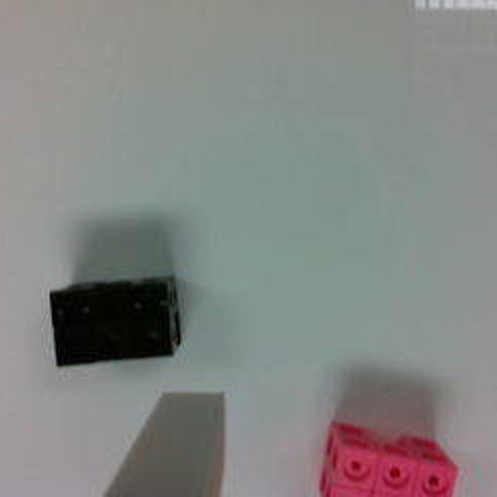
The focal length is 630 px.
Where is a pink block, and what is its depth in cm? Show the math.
Location: (398, 462)
Edge pixels: (380, 468), (414, 474)
Size in the image = √((414 − 380)² + (474 − 468)²) = 35 px
Actual size ≈ 1.7 cm
Depth = focal length × actual size / size in the image = 630 × 1.7 / 35 = 30.6 cm
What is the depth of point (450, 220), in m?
0.35
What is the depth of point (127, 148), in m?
0.35
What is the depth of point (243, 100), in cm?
34.7
